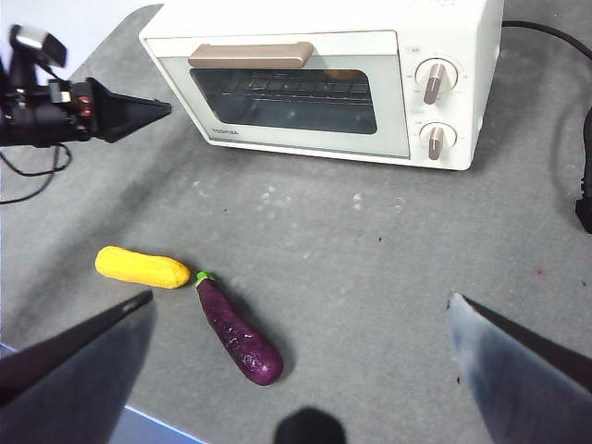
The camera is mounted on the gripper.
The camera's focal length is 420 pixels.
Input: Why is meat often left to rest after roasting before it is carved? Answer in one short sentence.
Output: Resting helps the meat keep more of its juices when it is cut.
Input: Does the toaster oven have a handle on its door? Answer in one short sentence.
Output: Yes, the toaster oven has a handle on its door.
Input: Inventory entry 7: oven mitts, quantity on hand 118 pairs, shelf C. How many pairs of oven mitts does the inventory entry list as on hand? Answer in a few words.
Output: 118 pairs
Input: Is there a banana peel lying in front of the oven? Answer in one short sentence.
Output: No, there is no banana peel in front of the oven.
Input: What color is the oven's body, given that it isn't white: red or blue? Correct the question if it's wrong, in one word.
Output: White
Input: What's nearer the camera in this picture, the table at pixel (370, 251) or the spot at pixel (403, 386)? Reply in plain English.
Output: I'd say the spot at pixel (403, 386).
